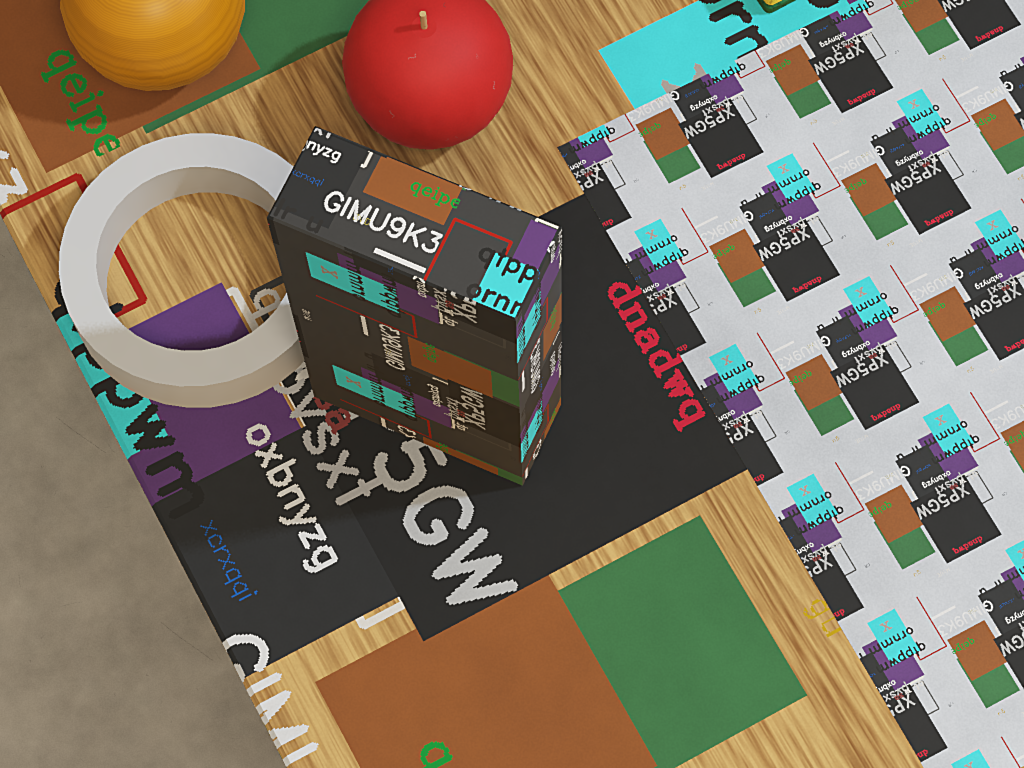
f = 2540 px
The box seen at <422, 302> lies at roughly 81.8 cm from the camera.
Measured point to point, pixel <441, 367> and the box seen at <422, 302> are 5.6 cm apart.
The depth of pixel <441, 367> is 87.0 cm.
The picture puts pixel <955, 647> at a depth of 93.3 cm.
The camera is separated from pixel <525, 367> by 85.0 cm.
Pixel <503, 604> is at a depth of 94.1 cm.
